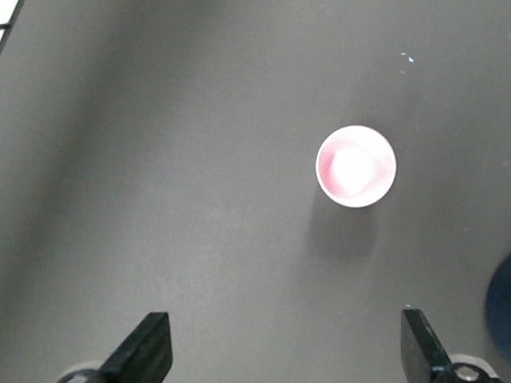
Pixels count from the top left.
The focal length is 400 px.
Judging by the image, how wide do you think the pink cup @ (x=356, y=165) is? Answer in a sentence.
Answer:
A grasp on the pink cup @ (x=356, y=165) requires a jaw opening of about 7.6cm.
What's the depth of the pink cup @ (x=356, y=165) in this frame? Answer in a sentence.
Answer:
In this image, the depth of the pink cup @ (x=356, y=165) is roughly 41.1cm.
